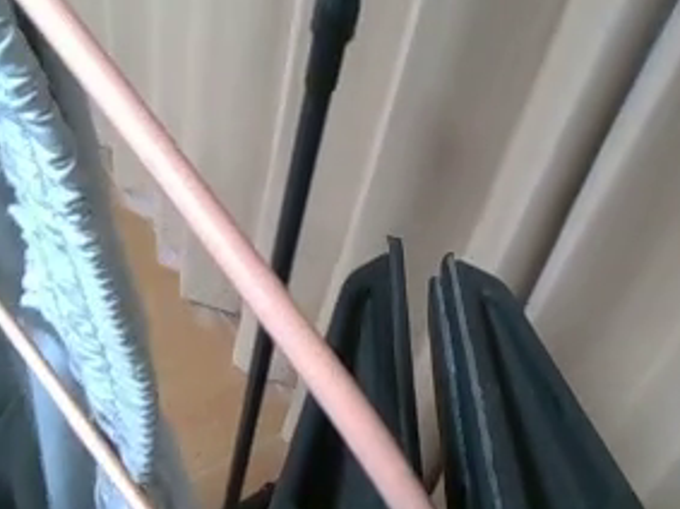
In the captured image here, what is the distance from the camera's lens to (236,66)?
97.4cm

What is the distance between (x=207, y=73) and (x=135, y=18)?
0.610ft

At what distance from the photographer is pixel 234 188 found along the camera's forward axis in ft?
3.65

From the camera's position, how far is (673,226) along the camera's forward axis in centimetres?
64.5

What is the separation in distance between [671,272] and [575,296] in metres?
0.14

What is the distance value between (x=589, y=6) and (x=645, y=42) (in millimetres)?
55

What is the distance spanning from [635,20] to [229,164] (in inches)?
24.00

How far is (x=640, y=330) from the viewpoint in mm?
684

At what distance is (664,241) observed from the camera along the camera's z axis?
655mm

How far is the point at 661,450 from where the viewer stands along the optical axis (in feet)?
2.51

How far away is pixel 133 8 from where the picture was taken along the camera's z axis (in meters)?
1.09

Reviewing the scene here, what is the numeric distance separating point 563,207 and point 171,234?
79.7 centimetres

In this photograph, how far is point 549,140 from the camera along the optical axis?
676 millimetres

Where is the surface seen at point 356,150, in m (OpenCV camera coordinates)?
(0.021, -0.118, 0.909)

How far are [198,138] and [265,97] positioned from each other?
0.406ft

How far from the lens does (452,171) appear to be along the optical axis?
0.77m

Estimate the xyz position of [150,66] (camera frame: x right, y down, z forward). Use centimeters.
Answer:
(-26.9, -26.7, 115.1)

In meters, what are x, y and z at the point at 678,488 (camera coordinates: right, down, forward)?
(0.345, 0.238, 0.768)
